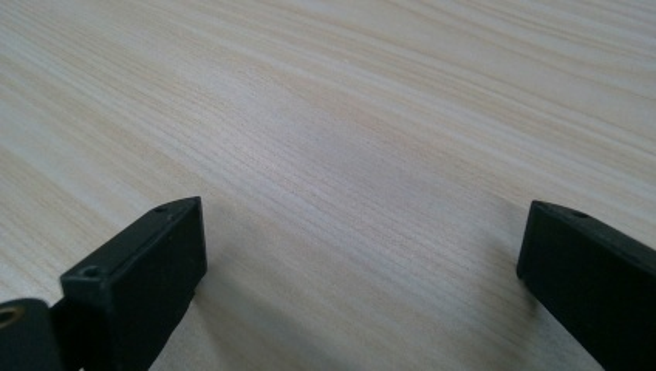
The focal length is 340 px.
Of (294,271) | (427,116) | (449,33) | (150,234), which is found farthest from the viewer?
(449,33)

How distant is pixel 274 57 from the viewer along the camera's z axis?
141 mm

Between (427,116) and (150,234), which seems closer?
(150,234)

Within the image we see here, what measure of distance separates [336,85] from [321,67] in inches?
0.47

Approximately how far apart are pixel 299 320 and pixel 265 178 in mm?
47

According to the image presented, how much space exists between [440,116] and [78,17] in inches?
6.64

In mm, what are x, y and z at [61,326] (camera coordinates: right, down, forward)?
(-40, 21, 50)

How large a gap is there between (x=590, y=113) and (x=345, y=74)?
94mm

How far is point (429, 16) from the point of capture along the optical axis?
0.500ft

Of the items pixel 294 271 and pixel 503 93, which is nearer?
pixel 294 271

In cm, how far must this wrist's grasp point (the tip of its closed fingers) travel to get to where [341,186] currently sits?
0.8

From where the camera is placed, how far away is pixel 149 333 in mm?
61

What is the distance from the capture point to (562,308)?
2.81 inches

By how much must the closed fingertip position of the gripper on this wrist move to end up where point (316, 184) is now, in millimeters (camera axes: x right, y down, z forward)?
(-13, -7, 2)

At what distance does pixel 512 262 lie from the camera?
0.102 meters

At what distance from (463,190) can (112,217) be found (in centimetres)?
11.7

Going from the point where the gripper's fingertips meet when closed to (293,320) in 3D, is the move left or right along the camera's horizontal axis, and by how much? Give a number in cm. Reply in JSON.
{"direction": "left", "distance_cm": 1.9}

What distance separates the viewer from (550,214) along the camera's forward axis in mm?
74

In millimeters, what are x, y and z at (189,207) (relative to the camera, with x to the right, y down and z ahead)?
(-30, 5, 73)

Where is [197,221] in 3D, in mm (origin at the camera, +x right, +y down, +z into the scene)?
(-30, 8, 78)

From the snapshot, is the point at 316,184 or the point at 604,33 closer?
the point at 316,184

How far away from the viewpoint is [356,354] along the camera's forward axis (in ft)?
0.298

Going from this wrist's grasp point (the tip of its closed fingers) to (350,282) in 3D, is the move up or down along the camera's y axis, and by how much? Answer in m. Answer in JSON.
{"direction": "down", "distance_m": 0.022}

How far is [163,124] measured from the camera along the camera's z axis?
12.7 centimetres

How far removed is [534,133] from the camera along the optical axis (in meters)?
0.123

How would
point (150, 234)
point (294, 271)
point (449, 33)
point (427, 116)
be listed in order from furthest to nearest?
1. point (449, 33)
2. point (427, 116)
3. point (294, 271)
4. point (150, 234)

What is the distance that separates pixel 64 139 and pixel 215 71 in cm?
6.2
